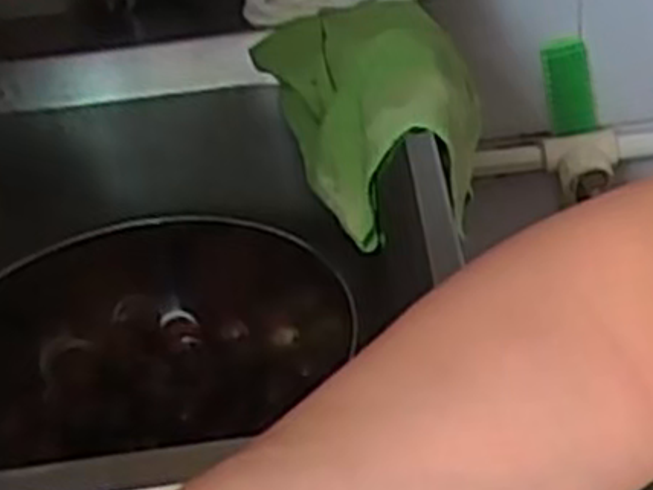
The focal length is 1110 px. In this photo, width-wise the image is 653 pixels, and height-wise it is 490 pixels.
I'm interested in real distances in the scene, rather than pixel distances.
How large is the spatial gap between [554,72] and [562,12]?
8.1 centimetres

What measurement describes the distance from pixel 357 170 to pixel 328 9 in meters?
0.125

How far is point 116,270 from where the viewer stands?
2.481 ft

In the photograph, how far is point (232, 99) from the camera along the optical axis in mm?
691

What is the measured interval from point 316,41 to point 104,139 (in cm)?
15.0

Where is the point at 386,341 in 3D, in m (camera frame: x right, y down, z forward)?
(0.019, 0.030, 0.344)

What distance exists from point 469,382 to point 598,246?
65 mm

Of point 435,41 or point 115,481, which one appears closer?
point 115,481

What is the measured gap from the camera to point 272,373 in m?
0.639

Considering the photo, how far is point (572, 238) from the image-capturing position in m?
0.355

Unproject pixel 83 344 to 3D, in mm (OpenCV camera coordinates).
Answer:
(-148, 61, 698)

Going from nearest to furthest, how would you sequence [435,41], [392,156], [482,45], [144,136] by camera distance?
[392,156]
[435,41]
[144,136]
[482,45]

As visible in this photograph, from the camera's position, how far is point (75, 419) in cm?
59.2

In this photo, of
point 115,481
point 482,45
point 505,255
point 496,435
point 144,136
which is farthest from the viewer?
point 482,45

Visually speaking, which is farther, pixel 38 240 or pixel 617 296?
pixel 38 240

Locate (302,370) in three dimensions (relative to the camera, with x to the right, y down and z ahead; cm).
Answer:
(-1.4, 7.4, 65.9)

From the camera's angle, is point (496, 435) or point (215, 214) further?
point (215, 214)

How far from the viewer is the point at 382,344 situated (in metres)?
0.343

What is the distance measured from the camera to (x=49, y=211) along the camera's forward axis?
720 millimetres

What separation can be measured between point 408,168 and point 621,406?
284mm

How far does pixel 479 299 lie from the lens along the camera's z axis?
34.3 cm

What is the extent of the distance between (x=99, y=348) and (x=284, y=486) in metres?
0.398

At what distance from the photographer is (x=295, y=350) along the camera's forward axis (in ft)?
2.199
